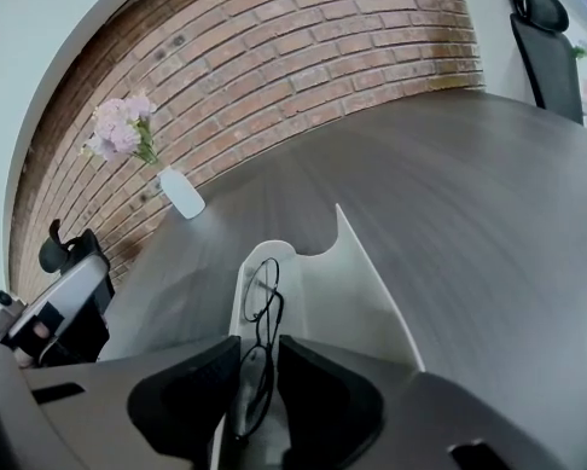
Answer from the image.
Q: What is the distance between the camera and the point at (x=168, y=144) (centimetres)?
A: 49.8
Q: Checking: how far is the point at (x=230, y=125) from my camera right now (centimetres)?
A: 51.0
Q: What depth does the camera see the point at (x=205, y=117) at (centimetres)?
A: 48.1
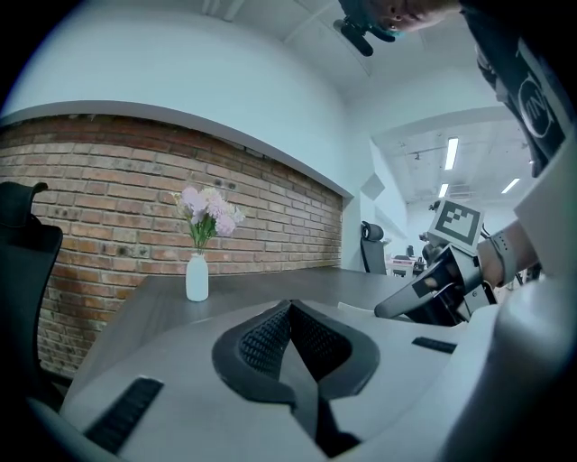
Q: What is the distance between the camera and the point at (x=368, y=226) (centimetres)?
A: 103.6
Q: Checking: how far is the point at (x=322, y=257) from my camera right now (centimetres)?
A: 108.3
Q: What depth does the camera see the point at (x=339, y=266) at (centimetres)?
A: 125.3
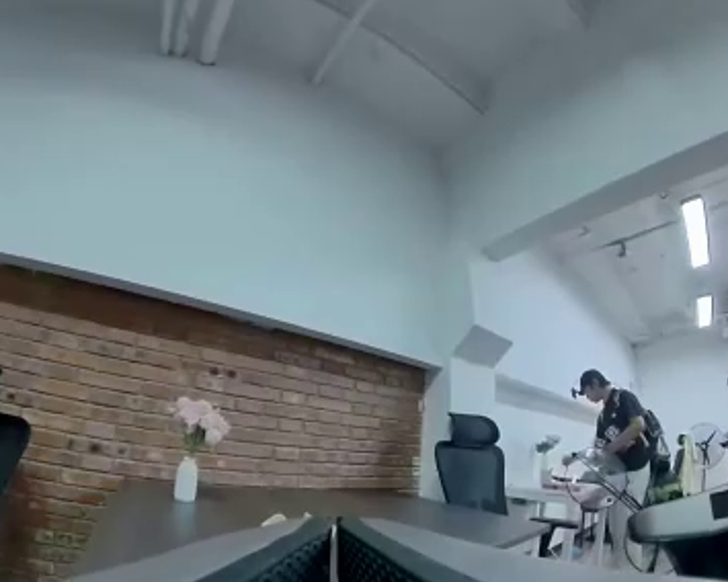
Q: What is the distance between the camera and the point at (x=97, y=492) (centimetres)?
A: 67.4
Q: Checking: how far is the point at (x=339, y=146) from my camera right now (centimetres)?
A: 181.7
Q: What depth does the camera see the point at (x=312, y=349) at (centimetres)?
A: 138.2
